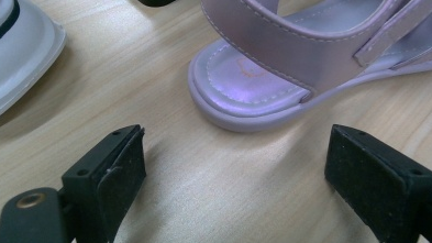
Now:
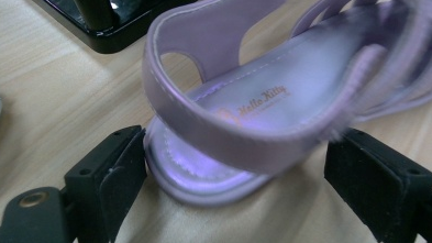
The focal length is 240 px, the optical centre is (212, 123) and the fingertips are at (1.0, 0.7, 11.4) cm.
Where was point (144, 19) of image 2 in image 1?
out of view
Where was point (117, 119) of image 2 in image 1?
[160, 59]
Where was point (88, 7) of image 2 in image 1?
out of view
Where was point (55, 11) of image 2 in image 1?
out of view
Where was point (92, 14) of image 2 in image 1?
out of view
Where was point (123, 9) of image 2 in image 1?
out of view
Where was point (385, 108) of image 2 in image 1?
[416, 61]
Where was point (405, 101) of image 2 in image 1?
out of view
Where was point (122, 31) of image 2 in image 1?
out of view
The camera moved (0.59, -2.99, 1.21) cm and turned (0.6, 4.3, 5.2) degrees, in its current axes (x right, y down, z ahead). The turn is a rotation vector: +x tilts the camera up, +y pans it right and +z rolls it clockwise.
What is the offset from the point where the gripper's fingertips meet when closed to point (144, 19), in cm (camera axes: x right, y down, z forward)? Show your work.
Match in image 1: out of view, so can't triangulate
Depth by eye ≈ 14.5 cm
Right of the camera = (x - centre x) · depth / focal length = (144 - 212) · 14.5 / 240 = -4.1 cm
Down from the camera = (y - centre y) · depth / focal length = (19 - 123) · 14.5 / 240 = -6.3 cm
Offset = (right, down, depth) - fingertips = (-4.1, -6.3, 14.5) - (1.0, 0.7, 11.4) = (-5.1, -7.0, 3.1) cm
Would closing now pinch that exact spot? no
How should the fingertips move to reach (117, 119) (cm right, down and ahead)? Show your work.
Match in image 1: (160, 59)
Lens distortion: small
With the camera's turn undone = (160, 59) rotated by (-0.6, -4.3, -5.2) degrees = (135, 66)
Parallax in y = 66 - 119 = -53 px
Pixels from centre = 66 - 123 = -57 px
Depth = (focal length · move down - pixels from centre · move ahead) / parallax = (240 · (-2.99) - (-57) · 1.21) / (-53) = (-717.6 - (-68.97)) / (-53) = -648.63 / (-53) = 12.2 cm
Right of the camera = (x - centre x) · depth / focal length = (117 - 212) · 12.2 / 240 = -4.8 cm
Down from the camera = (y - centre y) · depth / focal length = (119 - 123) · 12.2 / 240 = -0.2 cm
Offset = (right, down, depth) - fingertips = (-4.8, -0.2, 12.2) - (1.0, 0.7, 11.4) = (-5.8, -0.9, 0.8) cm
Would closing now pinch that exact spot? no
